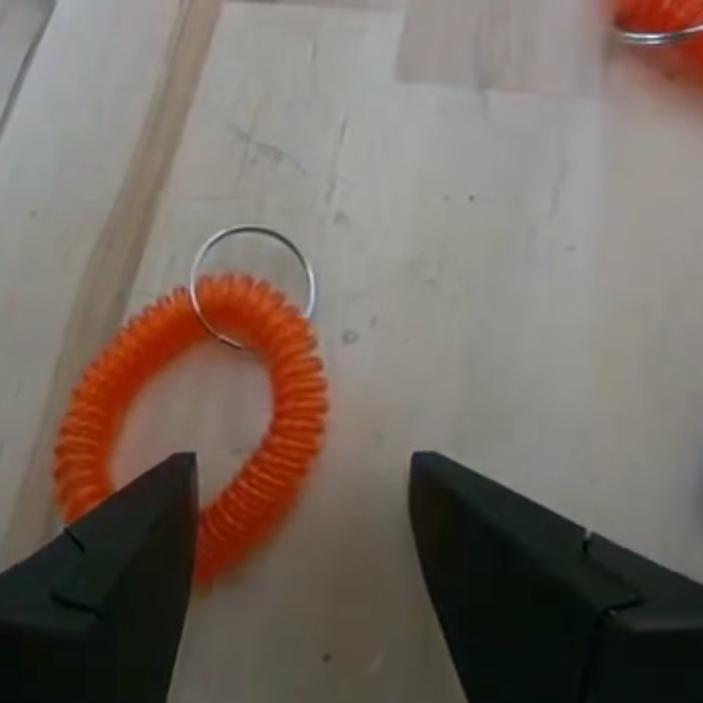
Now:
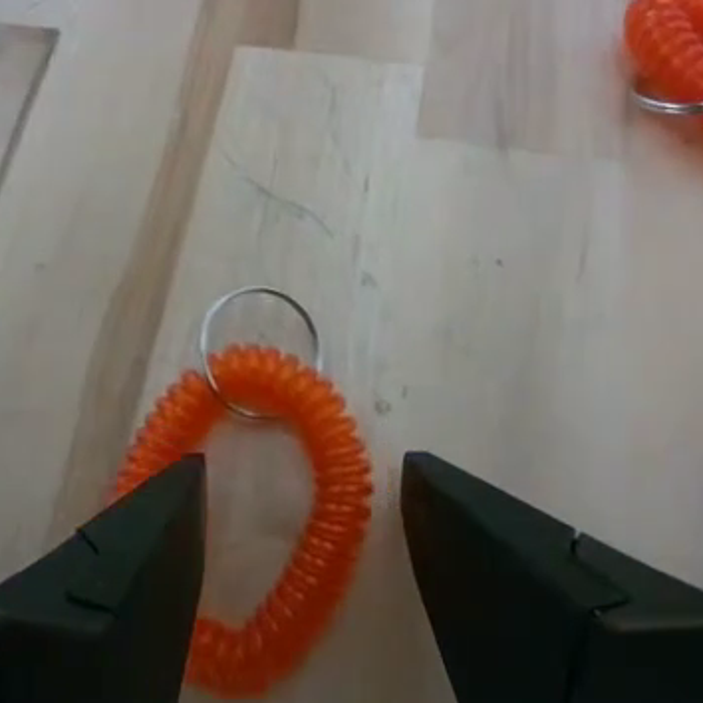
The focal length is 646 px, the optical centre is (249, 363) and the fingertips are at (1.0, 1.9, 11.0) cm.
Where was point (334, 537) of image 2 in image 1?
[287, 451]
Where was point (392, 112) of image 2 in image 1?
[371, 58]
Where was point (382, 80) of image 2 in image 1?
[363, 29]
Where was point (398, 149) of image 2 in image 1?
[376, 94]
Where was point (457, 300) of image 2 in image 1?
[429, 235]
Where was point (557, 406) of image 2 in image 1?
[524, 334]
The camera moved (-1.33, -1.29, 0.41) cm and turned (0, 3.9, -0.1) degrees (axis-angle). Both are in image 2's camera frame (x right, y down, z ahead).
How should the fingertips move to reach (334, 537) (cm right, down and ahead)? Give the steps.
Match in image 1: (287, 451)
Lens distortion: small
With the camera's turn undone = (287, 451) rotated by (0, -3.9, 0.1) degrees = (243, 451)
Parallax in x = 243 - 334 = -91 px
Pixels from centre = 243 - 249 = -6 px
Depth = (focal length * move right - pixels from centre * move ahead) / parallax = (646 * (-1.33) - (-6) * 0.41) / (-91) = (-859.18 - (-2.46)) / (-91) = -856.72 / (-91) = 9.4 cm
Right of the camera = (x - centre x) * depth / focal length = (334 - 249) * 9.4 / 646 = 1.2 cm
Down from the camera = (y - centre y) * depth / focal length = (537 - 363) * 9.4 / 646 = 2.5 cm
From the fingertips = (right, down, depth) - fingertips = (1.2, 2.5, 9.4) - (1.0, 1.9, 11.0) = (0.2, 0.6, -1.6) cm
If I closed now, would that point be between the fingertips? yes
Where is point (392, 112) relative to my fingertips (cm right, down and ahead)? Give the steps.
Match in image 1: (371, 58)
Lens distortion: small
With the camera's turn undone = (371, 58) rotated by (0, -3.9, 0.1) degrees = (326, 61)
Parallax in x = 326 - 392 = -66 px
Pixels from centre = 326 - 249 = 77 px
Depth = (focal length * move right - pixels from centre * move ahead) / parallax = (646 * (-1.33) - 77 * 0.41) / (-66) = (-859.18 - 31.57) / (-66) = -890.75 / (-66) = 13.5 cm
Right of the camera = (x - centre x) * depth / focal length = (392 - 249) * 13.5 / 646 = 3.0 cm
Down from the camera = (y - centre y) * depth / focal length = (112 - 363) * 13.5 / 646 = -5.2 cm
From the fingertips = (right, down, depth) - fingertips = (3.0, -5.2, 13.5) - (1.0, 1.9, 11.0) = (2.0, -7.1, 2.5) cm
If I closed now, would that point be between the fingertips? no
